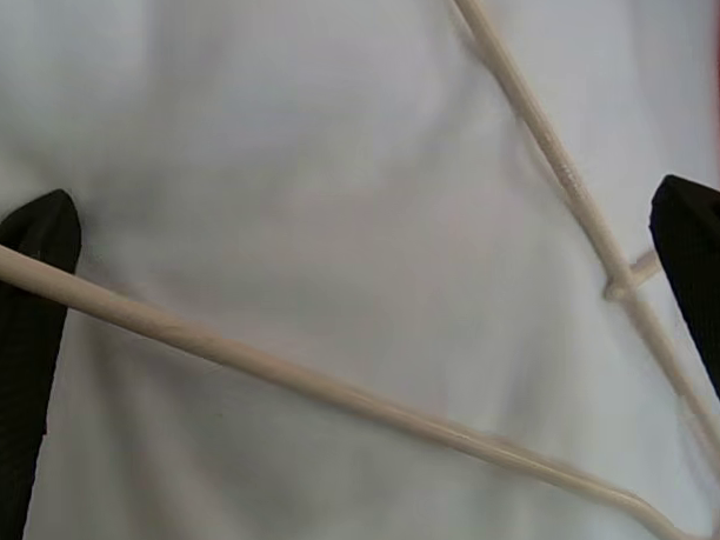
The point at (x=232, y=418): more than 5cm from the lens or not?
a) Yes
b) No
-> a
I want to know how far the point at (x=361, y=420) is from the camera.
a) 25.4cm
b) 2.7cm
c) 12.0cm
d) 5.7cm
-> c
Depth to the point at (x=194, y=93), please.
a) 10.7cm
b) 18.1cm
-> a
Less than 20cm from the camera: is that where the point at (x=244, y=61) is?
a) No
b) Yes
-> b
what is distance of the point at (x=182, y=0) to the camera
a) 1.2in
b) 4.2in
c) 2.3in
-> b
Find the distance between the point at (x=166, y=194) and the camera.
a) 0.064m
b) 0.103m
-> b
